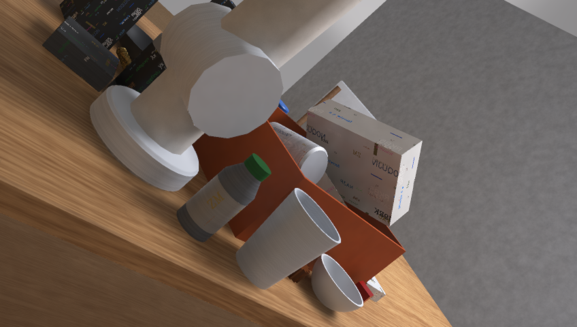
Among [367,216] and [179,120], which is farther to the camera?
[367,216]

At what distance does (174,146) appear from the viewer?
0.564 m

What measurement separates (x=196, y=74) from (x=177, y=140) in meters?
0.093

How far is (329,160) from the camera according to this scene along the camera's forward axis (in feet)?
3.041

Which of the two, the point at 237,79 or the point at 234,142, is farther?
the point at 234,142

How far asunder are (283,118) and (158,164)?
0.406 metres

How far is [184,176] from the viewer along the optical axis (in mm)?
566

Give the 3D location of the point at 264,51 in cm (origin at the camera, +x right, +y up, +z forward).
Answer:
(-2.6, 11.9, 53.1)

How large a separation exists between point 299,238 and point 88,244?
228 mm

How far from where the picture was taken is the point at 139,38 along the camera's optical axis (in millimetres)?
886

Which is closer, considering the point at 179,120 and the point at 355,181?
the point at 179,120

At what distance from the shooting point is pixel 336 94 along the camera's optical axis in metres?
2.274

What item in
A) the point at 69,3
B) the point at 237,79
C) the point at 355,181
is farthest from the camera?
the point at 355,181

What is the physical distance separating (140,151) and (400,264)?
123.0 centimetres

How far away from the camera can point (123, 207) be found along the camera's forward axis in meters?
0.474

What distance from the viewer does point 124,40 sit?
0.797 metres

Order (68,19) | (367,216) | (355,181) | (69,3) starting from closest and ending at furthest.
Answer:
(68,19)
(69,3)
(355,181)
(367,216)

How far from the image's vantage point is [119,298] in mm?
1373

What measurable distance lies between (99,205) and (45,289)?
883 mm

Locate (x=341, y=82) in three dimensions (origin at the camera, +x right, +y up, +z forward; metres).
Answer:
(0.240, 0.366, 2.269)

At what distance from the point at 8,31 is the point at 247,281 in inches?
14.90

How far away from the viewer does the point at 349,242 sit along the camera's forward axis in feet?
2.603

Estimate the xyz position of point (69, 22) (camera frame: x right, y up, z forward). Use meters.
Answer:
(-0.273, 0.176, 0.622)
